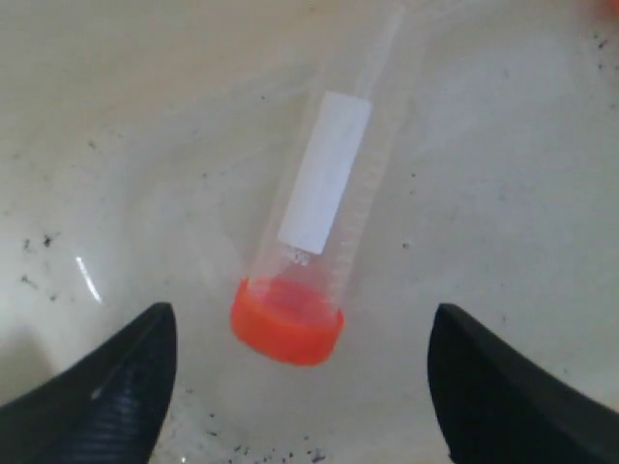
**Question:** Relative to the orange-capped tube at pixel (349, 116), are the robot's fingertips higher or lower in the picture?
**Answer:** In the picture, the robot's fingertips appear lower than the orange-capped tube at pixel (349, 116).

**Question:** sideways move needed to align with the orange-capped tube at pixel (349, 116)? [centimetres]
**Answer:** 1.4 centimetres to the right, roughly.

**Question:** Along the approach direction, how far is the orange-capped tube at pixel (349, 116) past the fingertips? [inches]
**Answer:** Approx. 2.0 inches.

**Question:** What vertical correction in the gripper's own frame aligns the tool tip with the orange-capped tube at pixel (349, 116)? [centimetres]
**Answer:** You'd move 4.7 centimetres up.

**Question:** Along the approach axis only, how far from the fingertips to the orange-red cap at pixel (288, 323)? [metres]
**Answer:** 0.013 metres forward.

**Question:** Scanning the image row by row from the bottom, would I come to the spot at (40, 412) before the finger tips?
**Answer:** Yes.

